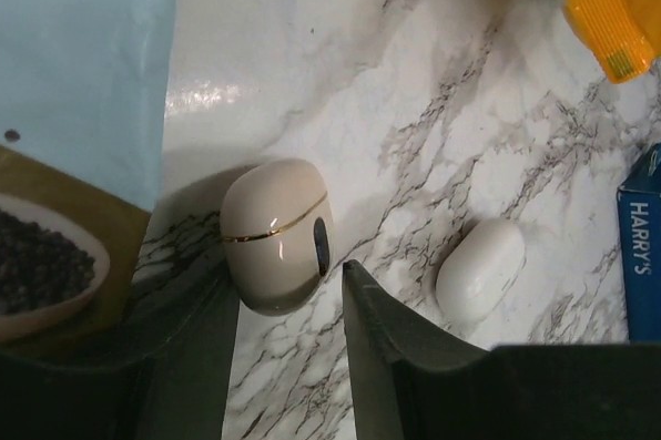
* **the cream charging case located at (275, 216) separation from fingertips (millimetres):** 29
